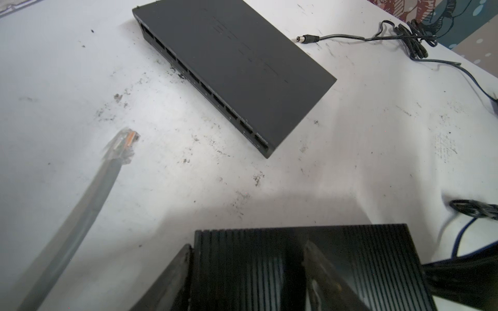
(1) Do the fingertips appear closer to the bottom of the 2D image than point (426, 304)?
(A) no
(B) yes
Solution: (A) no
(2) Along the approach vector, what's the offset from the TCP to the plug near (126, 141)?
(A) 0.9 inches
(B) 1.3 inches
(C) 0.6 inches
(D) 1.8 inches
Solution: (D) 1.8 inches
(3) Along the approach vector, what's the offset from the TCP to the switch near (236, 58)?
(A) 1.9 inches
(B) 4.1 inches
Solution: (B) 4.1 inches
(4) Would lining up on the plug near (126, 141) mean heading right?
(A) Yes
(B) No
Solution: (B) No
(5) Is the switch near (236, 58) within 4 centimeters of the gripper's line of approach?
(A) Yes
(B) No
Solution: (B) No
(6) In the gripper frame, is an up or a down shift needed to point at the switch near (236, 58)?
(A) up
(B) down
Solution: (A) up
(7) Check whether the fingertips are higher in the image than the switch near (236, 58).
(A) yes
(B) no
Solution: (B) no
